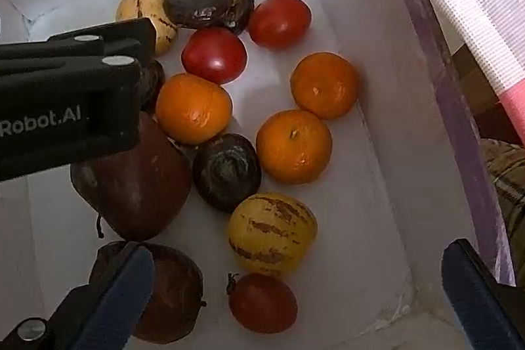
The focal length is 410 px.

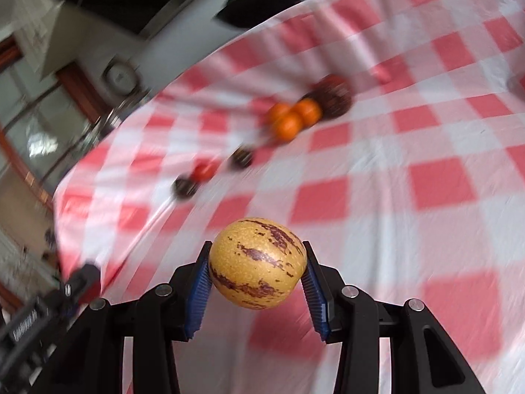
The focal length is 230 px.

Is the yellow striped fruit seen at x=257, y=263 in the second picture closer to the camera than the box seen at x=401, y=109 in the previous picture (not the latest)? yes
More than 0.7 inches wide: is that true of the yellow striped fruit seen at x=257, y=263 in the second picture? yes
